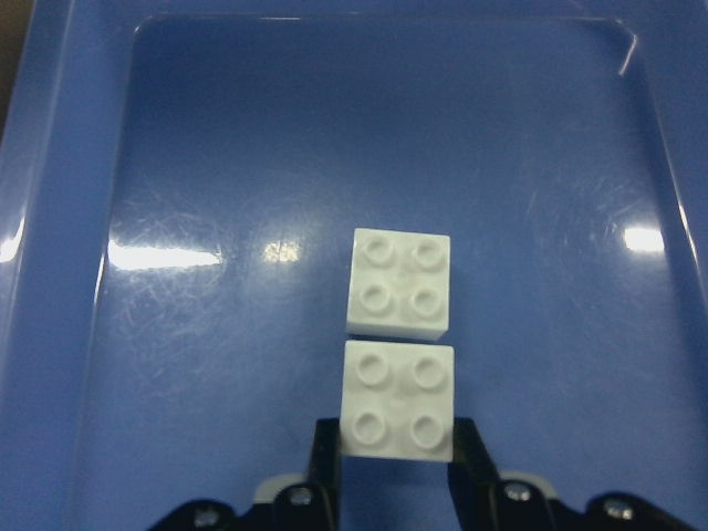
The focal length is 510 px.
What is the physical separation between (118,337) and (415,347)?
0.336ft

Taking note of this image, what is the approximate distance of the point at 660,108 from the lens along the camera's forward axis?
21.1 centimetres

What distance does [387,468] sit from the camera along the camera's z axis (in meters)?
0.164

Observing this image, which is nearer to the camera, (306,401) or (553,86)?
(306,401)

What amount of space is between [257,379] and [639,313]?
0.137 metres

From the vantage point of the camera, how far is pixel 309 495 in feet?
0.361

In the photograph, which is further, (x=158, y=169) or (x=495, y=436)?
(x=158, y=169)

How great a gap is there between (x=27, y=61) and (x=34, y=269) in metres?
0.076

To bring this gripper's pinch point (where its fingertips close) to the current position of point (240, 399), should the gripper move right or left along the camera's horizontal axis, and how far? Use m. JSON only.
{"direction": "left", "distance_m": 0.051}

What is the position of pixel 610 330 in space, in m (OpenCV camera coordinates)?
(0.089, 0.024, 0.181)

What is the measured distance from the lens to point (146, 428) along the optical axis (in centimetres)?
16.6

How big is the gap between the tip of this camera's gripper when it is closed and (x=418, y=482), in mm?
13

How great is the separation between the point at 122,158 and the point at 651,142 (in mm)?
211

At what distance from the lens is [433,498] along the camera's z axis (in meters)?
0.162

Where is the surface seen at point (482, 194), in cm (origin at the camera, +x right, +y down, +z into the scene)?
(4.7, -2.6, 19.8)

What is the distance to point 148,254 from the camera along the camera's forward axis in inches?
7.31

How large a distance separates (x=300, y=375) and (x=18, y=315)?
3.42 inches

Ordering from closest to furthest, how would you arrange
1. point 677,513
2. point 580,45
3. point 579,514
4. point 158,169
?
point 579,514
point 677,513
point 158,169
point 580,45

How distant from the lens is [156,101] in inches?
8.16

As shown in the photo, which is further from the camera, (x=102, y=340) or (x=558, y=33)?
(x=558, y=33)

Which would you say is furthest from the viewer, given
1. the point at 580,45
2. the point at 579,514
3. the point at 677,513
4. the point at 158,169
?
the point at 580,45

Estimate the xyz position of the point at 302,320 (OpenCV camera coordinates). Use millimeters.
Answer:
(-20, 20, 179)

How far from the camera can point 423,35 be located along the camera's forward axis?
8.73 inches

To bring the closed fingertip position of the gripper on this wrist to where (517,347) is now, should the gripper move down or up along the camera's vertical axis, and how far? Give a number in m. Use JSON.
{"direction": "up", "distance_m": 0.030}

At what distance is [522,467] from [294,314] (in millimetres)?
91

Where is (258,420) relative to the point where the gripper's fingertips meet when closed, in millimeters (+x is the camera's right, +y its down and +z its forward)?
(-44, -8, 8)

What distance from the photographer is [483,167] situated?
20.2cm
